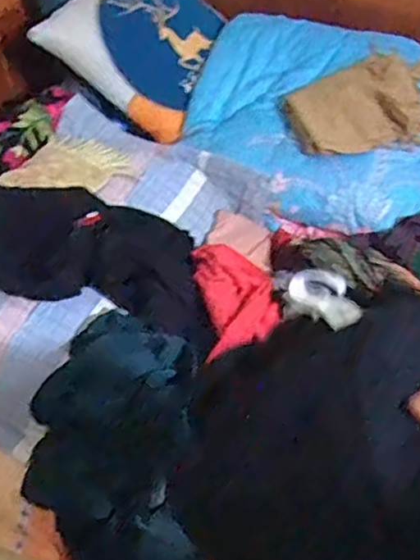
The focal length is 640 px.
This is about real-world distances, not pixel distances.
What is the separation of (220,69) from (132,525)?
91.0cm

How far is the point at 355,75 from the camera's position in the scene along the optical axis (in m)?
1.16

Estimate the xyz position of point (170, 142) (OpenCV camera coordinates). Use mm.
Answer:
(-77, -274, 1285)

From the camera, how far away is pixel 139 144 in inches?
51.06

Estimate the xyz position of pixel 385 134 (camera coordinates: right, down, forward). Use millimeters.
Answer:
(328, -274, 1172)

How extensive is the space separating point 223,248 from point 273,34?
53.6 cm

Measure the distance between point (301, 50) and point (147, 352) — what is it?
75.6 centimetres

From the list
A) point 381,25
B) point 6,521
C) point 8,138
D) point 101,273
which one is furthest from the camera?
point 381,25

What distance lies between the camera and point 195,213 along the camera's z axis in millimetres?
1168

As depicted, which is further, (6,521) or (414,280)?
(414,280)

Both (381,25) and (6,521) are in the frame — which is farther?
(381,25)

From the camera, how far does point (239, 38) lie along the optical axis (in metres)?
1.35

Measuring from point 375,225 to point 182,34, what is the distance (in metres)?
0.58

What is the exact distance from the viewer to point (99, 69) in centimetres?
127.5

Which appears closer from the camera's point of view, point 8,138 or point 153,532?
point 153,532

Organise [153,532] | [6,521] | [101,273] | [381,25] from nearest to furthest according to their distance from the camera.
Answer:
1. [153,532]
2. [6,521]
3. [101,273]
4. [381,25]

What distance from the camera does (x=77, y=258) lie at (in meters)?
0.99

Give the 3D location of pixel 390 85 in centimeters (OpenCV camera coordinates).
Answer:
(33.5, -36.3, 116.7)

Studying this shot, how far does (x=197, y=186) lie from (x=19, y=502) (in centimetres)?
60.2

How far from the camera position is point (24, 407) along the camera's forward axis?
0.91 metres

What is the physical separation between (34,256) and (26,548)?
0.41 meters

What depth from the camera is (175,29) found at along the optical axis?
4.356 feet

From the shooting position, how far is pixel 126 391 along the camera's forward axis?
89.0 cm
